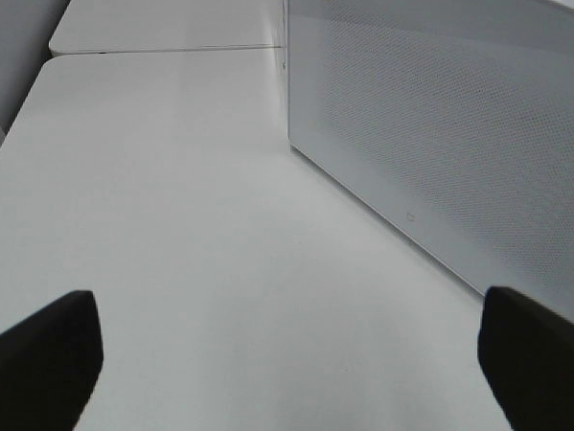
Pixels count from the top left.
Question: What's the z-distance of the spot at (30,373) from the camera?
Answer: 9.2 cm

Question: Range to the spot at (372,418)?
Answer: 34.6 cm

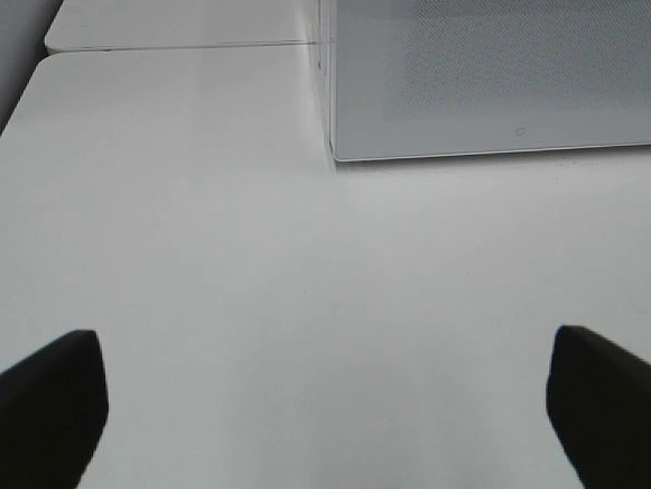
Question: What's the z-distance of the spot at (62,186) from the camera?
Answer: 53.8 cm

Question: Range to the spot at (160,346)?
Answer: 41.6 cm

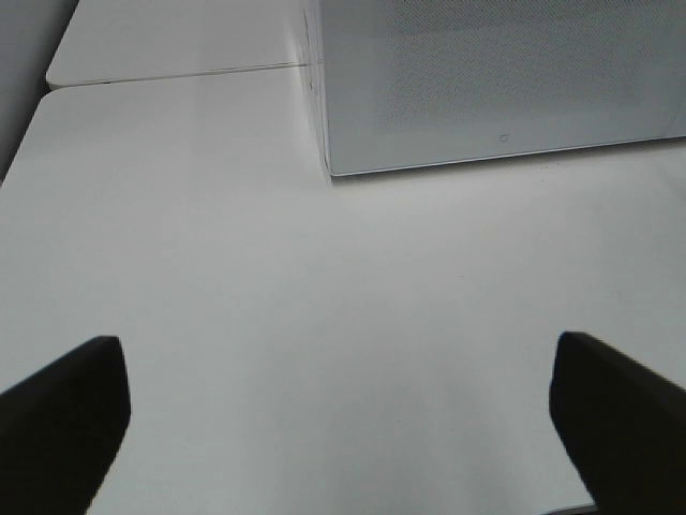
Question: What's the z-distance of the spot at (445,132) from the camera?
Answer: 46.3 cm

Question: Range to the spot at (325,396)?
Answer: 37.1 cm

